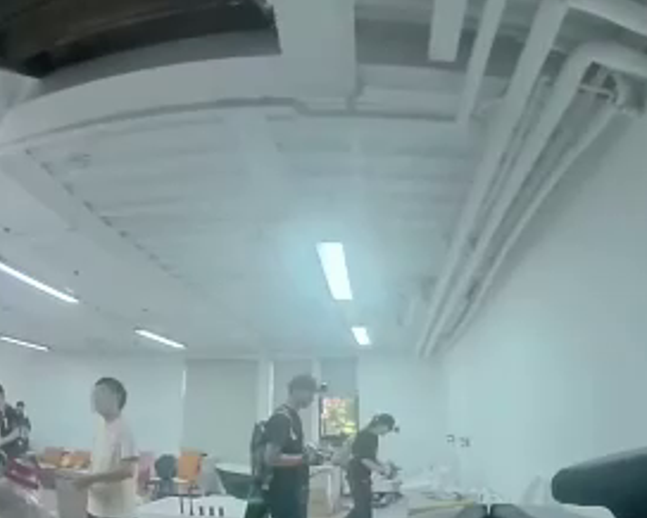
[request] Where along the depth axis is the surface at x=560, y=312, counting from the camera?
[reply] It's about 170.7 cm away.
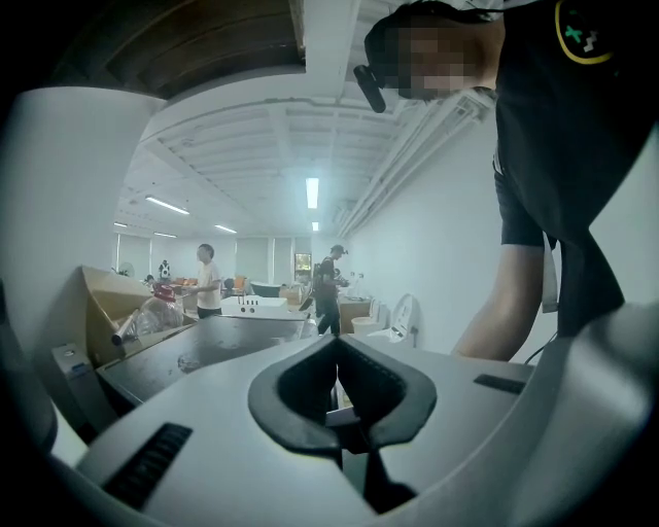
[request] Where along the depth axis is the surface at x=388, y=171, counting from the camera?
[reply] It's about 181.6 cm away.
